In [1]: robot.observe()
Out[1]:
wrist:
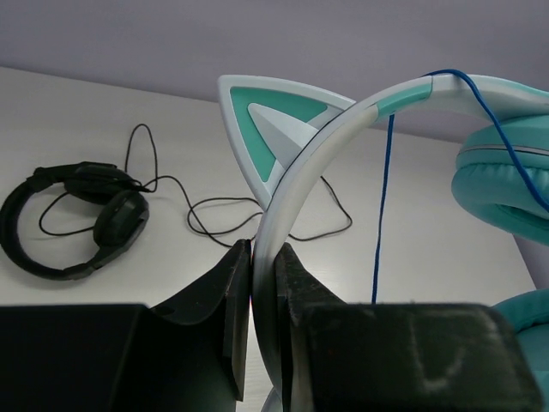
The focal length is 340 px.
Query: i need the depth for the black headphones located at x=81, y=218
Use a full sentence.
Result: The black headphones located at x=81, y=218 are at a depth of 48.9 cm.
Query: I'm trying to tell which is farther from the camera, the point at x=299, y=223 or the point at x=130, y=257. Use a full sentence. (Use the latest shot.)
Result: Looking at the point at x=299, y=223 and the point at x=130, y=257, the one further back is the point at x=299, y=223.
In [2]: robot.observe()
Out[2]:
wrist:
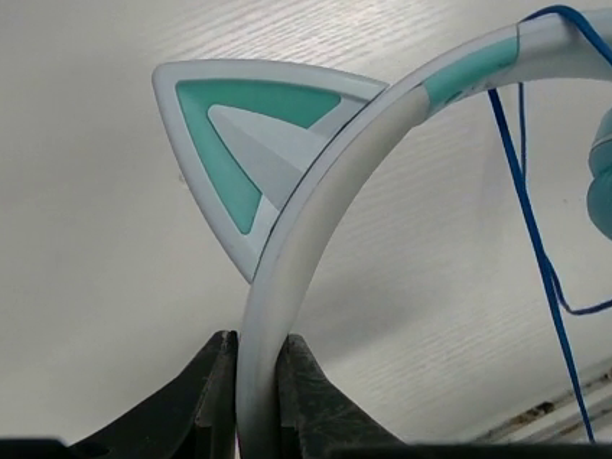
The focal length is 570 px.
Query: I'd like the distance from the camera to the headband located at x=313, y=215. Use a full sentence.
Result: The camera sees the headband located at x=313, y=215 at a depth of 12.2 cm.
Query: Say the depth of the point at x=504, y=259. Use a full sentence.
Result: From where the picture was taken, the point at x=504, y=259 is about 31.9 cm away.
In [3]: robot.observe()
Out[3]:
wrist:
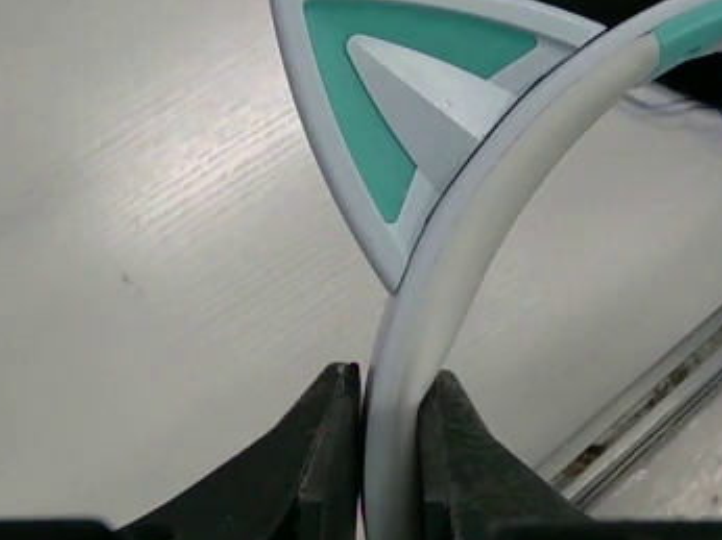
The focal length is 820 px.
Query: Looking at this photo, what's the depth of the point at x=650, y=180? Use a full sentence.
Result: The distance between the lens and the point at x=650, y=180 is 44.3 cm.
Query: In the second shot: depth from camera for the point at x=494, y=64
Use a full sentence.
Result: The point at x=494, y=64 lies at roughly 12.7 cm from the camera.
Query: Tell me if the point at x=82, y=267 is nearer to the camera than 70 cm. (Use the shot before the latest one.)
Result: yes
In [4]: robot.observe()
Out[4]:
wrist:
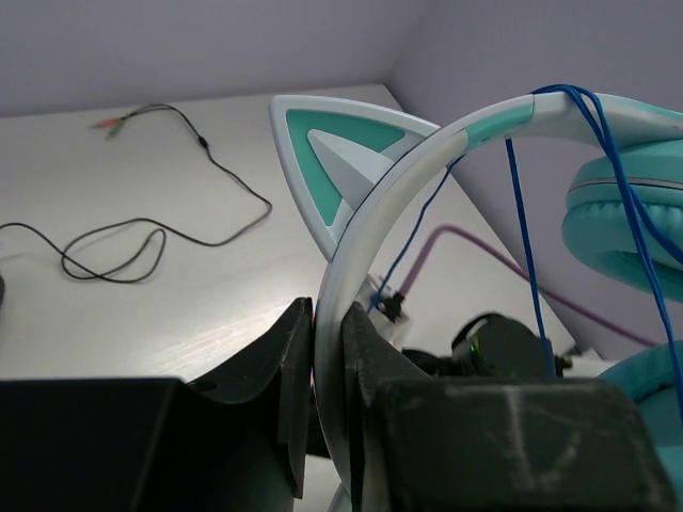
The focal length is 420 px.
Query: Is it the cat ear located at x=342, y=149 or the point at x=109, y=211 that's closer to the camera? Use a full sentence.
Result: Looking at the cat ear located at x=342, y=149 and the point at x=109, y=211, the camera sits closer to the cat ear located at x=342, y=149.
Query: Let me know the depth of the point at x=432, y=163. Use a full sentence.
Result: In camera coordinates, the point at x=432, y=163 has a depth of 12.6 cm.
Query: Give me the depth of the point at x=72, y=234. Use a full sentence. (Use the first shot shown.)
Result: The camera is separated from the point at x=72, y=234 by 47.5 cm.
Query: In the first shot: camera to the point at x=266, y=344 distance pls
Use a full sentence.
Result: From where the picture was taken, the point at x=266, y=344 is about 12.1 cm away.
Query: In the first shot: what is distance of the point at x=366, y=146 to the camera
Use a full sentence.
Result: The distance between the lens and the point at x=366, y=146 is 75.0 cm.
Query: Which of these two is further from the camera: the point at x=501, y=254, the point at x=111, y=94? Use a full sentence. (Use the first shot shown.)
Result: Checking the point at x=501, y=254 against the point at x=111, y=94, the farther from the camera turns out to be the point at x=501, y=254.
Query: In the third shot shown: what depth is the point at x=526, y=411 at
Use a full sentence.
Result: The camera depth at the point at x=526, y=411 is 40.5 cm.
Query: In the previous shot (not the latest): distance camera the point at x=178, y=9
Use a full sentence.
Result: In camera coordinates, the point at x=178, y=9 has a depth of 41.7 cm.
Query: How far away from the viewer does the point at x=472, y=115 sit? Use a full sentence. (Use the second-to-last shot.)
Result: The distance from the camera to the point at x=472, y=115 is 12.4 cm.
